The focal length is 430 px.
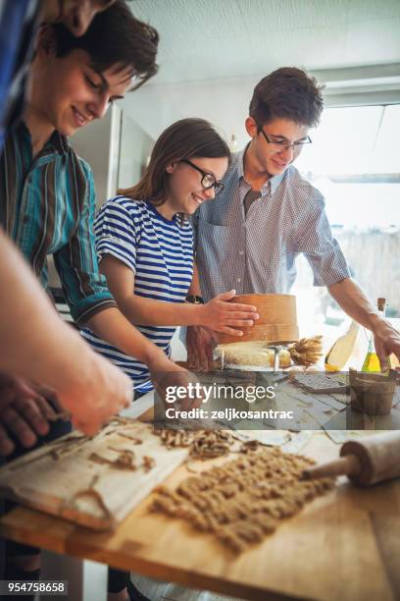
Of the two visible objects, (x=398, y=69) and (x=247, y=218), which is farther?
(x=398, y=69)

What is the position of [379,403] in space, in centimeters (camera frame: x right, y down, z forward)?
(44, 25, 105)

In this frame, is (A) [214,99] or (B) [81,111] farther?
(A) [214,99]

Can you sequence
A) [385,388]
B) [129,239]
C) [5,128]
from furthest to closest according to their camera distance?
[129,239], [385,388], [5,128]

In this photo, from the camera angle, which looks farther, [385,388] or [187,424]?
[385,388]

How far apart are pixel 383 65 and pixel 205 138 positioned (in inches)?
75.3

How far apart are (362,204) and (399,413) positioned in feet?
6.90

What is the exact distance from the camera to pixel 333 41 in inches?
92.6

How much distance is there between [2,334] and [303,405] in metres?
0.84

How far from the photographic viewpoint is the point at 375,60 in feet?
8.36

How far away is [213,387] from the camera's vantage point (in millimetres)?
945

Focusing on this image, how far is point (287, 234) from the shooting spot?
175 centimetres

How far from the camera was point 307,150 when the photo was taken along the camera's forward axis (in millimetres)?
2867

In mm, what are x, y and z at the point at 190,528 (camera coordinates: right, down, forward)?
(-11, 278, 528)

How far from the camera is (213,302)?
1111mm

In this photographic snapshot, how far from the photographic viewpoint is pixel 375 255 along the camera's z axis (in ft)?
9.53

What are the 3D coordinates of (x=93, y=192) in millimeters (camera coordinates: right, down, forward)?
(-249, -252, 1014)

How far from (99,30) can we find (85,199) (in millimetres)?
338

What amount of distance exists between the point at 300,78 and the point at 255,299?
84cm

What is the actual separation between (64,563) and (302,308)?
249 cm

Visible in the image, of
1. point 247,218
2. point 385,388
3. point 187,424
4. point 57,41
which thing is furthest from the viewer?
point 247,218

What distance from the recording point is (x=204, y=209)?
174 cm

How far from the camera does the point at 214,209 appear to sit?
175 cm
